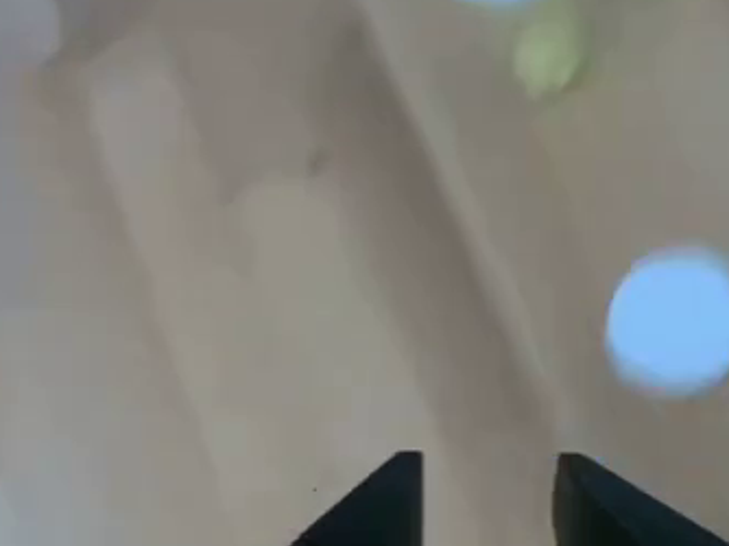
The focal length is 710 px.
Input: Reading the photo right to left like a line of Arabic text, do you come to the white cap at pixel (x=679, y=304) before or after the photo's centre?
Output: before
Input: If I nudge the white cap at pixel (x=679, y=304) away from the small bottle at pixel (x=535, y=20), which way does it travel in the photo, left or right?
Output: right
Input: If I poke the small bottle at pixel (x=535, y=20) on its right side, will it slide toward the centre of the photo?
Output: yes
